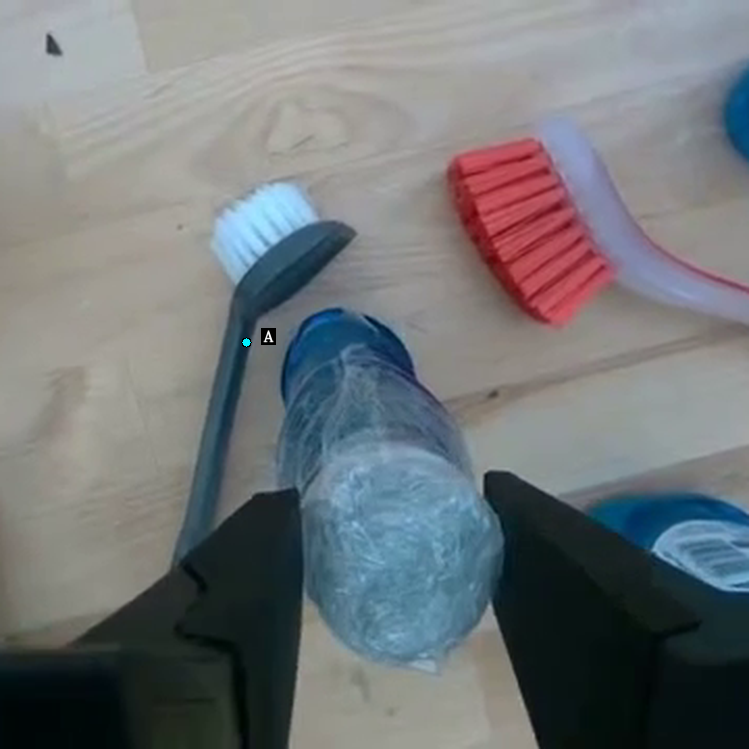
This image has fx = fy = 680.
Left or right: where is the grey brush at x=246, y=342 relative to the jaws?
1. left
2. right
1. left
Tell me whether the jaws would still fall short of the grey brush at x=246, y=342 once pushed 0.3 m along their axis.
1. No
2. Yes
1. No
